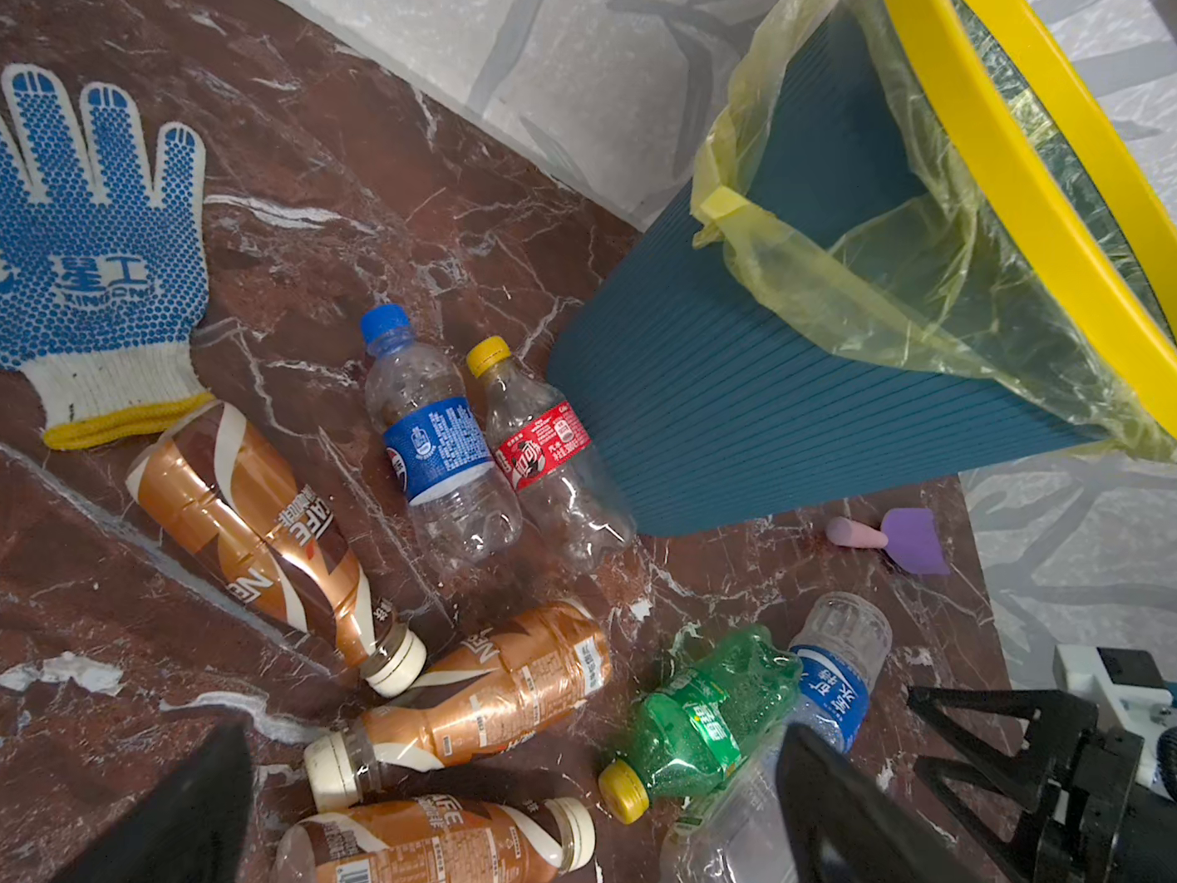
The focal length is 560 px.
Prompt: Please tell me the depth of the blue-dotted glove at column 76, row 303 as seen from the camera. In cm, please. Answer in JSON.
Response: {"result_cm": 29.6}

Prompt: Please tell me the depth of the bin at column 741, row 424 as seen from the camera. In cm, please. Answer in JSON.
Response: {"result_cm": 30.9}

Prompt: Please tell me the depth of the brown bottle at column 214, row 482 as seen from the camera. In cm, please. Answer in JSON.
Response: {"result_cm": 24.7}

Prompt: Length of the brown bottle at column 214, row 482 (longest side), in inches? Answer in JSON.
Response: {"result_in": 6.4}

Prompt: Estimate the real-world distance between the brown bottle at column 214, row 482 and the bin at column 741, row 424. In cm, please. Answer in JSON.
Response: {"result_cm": 26.7}

